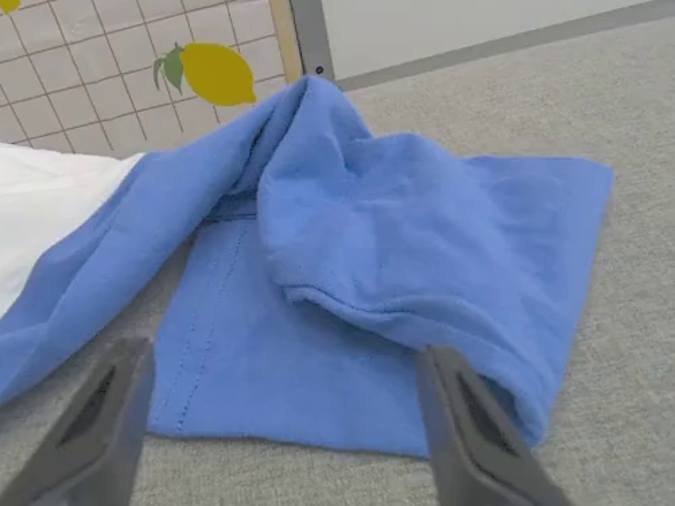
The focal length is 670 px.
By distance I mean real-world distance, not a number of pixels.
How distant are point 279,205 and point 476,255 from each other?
0.067 meters

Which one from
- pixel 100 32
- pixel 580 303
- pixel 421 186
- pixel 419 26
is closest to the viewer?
pixel 580 303

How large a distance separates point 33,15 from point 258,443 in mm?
740

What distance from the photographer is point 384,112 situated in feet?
1.079

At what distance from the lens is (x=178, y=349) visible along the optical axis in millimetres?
198

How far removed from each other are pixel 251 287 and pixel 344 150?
6.2cm

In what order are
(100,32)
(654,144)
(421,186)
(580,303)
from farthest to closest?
1. (100,32)
2. (654,144)
3. (421,186)
4. (580,303)

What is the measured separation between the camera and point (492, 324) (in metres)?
0.161

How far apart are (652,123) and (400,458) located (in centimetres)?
18.8

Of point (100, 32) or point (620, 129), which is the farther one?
point (100, 32)

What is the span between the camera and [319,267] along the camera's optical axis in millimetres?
185

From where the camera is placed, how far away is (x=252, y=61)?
82.7cm

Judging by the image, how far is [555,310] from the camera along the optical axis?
0.586ft

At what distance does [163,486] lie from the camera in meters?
0.162

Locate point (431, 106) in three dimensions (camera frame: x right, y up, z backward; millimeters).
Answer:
(44, 68, -325)

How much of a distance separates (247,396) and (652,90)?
0.226m

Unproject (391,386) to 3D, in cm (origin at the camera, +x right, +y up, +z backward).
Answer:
(1.4, -3.5, -17.3)

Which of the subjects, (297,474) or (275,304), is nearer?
(297,474)

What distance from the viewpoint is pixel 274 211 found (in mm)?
214

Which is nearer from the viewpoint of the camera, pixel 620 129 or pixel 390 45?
pixel 620 129

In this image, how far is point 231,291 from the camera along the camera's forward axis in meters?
0.215

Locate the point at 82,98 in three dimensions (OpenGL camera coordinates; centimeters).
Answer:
(-31.8, 19.3, -81.4)
